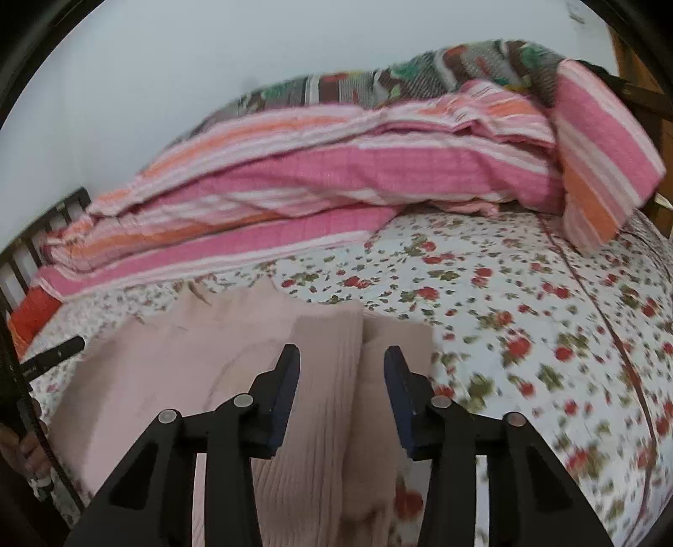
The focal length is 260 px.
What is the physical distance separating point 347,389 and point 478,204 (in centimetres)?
34.4

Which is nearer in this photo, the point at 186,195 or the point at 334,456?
the point at 334,456

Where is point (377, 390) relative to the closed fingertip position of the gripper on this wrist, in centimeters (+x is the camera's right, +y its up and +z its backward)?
(2.1, -2.9, -2.4)

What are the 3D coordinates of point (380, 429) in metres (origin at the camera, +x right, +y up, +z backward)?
(0.022, -0.082, -0.132)

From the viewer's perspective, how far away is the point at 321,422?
0.446 feet

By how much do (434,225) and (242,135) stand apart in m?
0.348

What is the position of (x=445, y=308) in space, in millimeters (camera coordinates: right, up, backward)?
(95, -20, -223)

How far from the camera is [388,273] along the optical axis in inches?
11.13

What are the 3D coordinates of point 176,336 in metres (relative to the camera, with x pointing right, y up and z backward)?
(-0.180, -0.054, -0.238)

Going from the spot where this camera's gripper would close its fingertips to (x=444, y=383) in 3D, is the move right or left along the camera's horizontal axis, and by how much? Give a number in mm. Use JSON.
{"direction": "right", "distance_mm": 68}

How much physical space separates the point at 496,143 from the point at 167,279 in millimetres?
587

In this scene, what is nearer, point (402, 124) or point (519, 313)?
point (519, 313)

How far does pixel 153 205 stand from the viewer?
0.407m

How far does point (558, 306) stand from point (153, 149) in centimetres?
101.2

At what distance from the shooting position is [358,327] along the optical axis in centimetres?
19.1

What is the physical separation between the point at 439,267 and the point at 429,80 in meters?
0.375

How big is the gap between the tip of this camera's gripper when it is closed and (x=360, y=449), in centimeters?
5.4

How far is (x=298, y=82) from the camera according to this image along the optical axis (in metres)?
0.417

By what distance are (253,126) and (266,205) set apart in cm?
15.5

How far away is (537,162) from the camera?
11.38 inches

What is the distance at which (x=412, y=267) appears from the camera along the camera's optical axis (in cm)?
28.2

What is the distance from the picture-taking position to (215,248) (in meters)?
0.407

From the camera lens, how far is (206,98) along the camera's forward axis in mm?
487

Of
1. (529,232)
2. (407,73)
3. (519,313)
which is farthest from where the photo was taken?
(407,73)

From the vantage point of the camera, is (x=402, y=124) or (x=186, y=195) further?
(x=186, y=195)

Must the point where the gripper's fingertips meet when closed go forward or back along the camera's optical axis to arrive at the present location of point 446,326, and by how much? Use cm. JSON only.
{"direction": "forward", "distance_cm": 7.3}

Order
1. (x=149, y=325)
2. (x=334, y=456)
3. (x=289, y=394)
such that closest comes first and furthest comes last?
(x=289, y=394) < (x=334, y=456) < (x=149, y=325)
